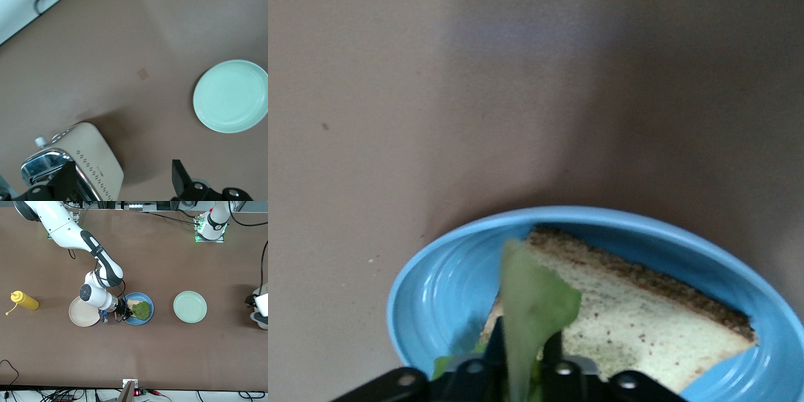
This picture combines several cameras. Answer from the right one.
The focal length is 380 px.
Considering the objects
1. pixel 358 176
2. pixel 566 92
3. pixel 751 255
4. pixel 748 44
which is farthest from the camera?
pixel 358 176

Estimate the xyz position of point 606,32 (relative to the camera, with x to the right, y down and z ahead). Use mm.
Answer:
(22, -53, 119)

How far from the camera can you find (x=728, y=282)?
0.15 m

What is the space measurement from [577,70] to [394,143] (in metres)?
0.08

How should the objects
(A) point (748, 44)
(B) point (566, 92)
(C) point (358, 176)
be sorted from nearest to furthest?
(A) point (748, 44) → (B) point (566, 92) → (C) point (358, 176)

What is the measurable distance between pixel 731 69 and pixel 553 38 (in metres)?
0.06

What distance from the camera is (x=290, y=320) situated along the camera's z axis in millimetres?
268

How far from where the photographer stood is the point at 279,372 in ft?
1.05

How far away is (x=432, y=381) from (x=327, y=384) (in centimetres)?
25.5

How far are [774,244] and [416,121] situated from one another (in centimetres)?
15.1

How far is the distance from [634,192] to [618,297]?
4.6 centimetres

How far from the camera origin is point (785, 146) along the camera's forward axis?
0.12 m

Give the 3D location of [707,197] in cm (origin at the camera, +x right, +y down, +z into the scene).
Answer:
(6.6, -0.2, 14.3)

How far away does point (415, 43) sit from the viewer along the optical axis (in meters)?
0.14

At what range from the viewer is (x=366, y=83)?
14.9cm

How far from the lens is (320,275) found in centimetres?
22.9

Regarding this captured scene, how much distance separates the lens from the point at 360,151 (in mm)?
169

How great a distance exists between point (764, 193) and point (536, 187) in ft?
0.29

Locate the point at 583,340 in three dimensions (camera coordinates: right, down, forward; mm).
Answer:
(22, 66, 178)

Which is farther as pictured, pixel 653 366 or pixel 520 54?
pixel 653 366

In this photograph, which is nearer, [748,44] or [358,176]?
[748,44]

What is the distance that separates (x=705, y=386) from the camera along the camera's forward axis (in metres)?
0.19

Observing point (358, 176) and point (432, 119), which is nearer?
point (432, 119)
